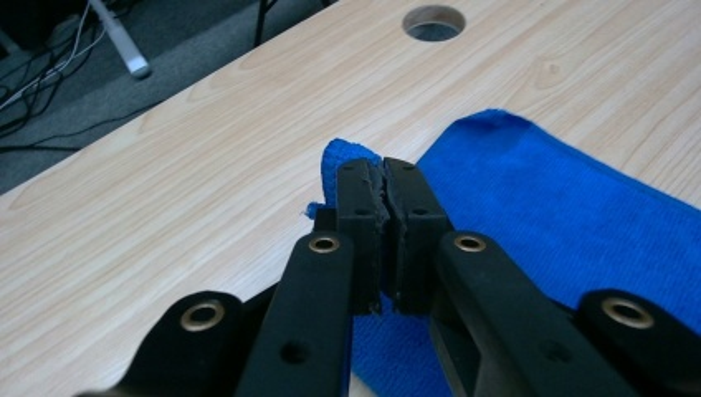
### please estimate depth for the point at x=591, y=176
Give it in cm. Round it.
20 centimeters

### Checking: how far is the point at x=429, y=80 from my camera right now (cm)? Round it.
25 centimeters

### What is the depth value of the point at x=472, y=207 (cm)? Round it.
20 centimeters

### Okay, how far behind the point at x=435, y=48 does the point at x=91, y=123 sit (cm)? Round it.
100 centimeters

